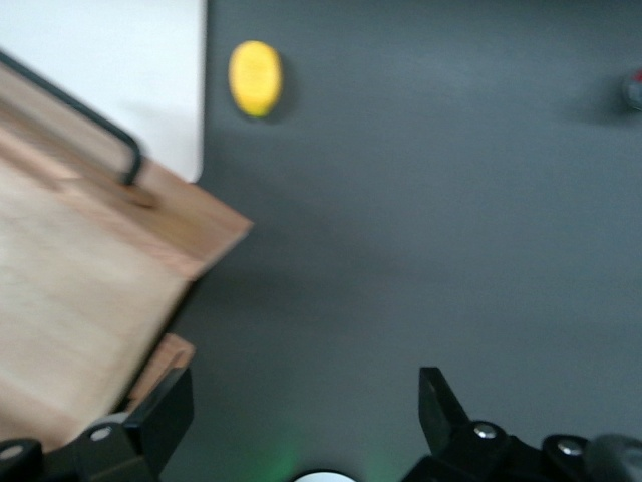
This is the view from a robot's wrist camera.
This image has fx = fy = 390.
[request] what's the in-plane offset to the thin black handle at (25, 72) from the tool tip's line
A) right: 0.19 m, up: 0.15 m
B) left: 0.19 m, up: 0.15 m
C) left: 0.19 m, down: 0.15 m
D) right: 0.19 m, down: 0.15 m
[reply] B)
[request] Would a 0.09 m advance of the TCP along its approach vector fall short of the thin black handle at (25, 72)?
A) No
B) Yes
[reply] B)
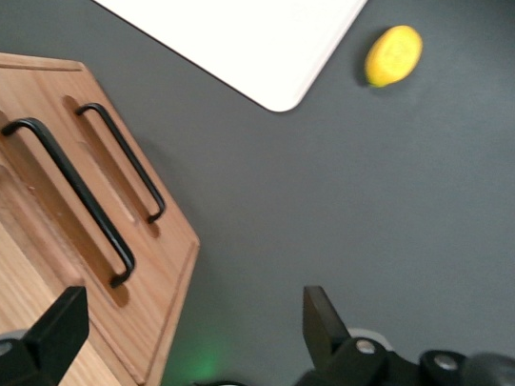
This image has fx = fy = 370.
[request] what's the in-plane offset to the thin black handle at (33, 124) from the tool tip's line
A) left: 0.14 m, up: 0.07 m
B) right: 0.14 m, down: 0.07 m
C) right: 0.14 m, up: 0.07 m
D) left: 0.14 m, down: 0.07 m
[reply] A)
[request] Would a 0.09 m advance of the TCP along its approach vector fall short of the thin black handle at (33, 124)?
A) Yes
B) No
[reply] A)
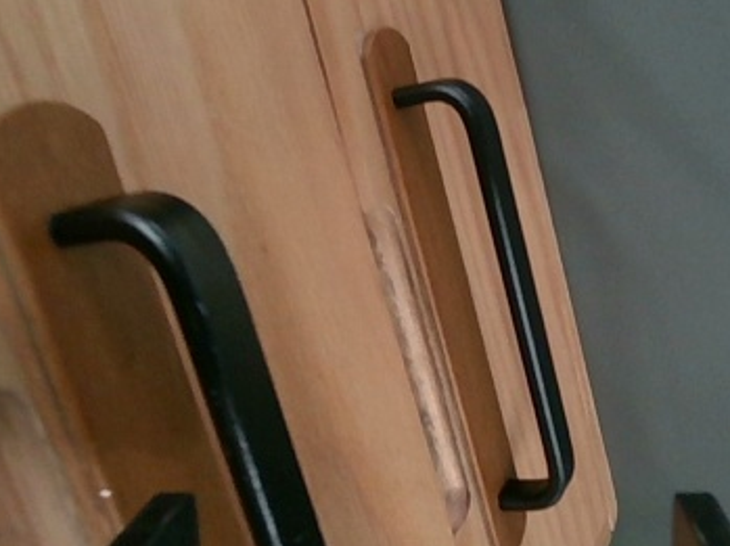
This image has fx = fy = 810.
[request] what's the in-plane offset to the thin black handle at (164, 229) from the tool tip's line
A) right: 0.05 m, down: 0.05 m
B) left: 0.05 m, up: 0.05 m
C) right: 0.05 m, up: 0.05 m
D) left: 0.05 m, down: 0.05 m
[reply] B)
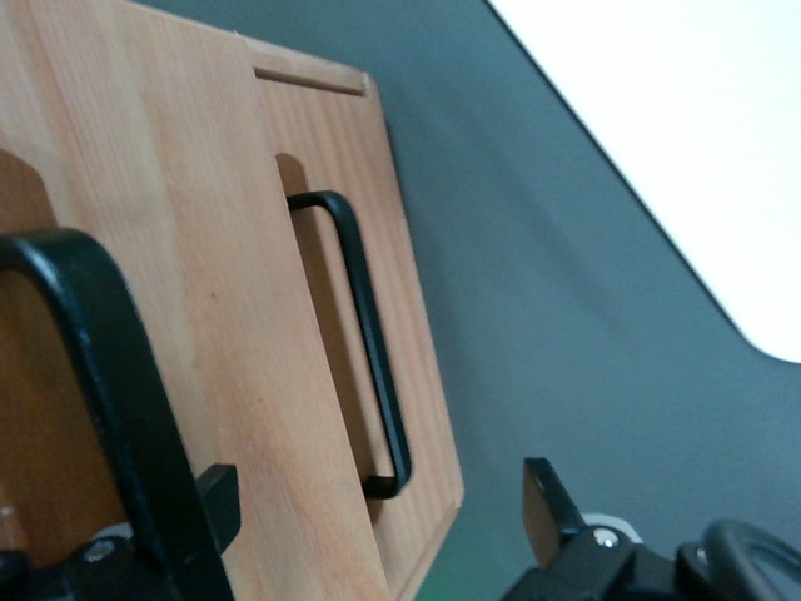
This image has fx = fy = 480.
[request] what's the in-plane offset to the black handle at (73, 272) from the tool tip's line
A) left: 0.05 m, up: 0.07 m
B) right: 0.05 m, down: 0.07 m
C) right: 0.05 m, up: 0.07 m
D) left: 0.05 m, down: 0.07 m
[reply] A)
